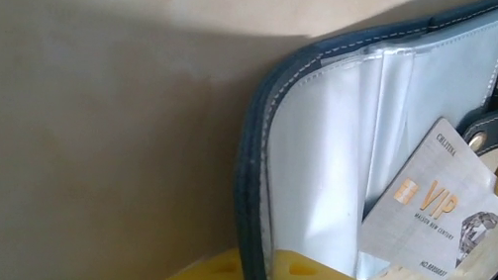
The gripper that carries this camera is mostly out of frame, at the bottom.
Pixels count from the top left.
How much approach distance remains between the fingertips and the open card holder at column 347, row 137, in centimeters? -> For the fingertips to be even with the open card holder at column 347, row 137, the arm must advance 2.6 centimeters.
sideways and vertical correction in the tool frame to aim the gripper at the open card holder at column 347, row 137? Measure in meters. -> Aligning the claw with the open card holder at column 347, row 137 in gripper coordinates takes 0.023 meters right and 0.023 meters up.
